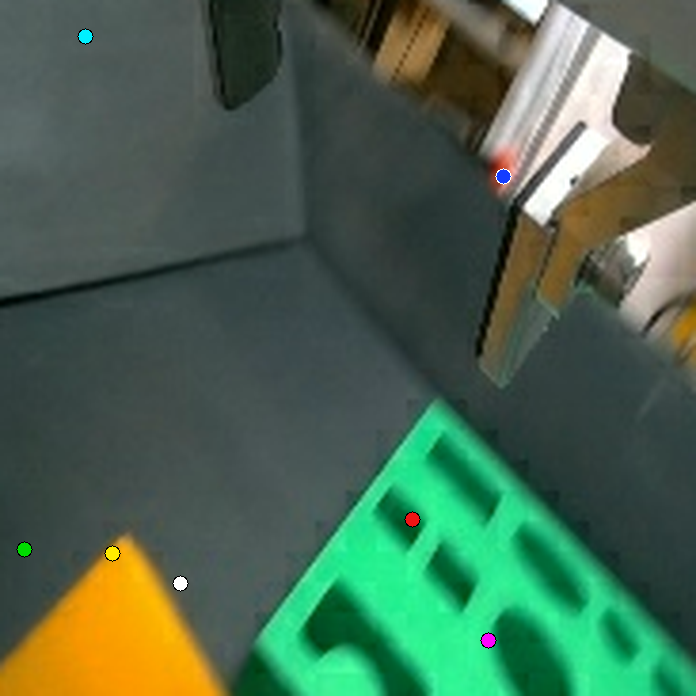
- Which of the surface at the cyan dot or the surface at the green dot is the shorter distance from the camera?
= surface at the green dot
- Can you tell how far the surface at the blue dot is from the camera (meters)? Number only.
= 0.556
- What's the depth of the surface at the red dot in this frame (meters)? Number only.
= 0.375
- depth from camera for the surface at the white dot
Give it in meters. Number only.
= 0.325
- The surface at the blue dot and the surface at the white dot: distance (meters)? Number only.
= 0.396
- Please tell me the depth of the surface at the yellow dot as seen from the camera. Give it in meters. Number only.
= 0.183
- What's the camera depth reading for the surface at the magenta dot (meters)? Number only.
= 0.338
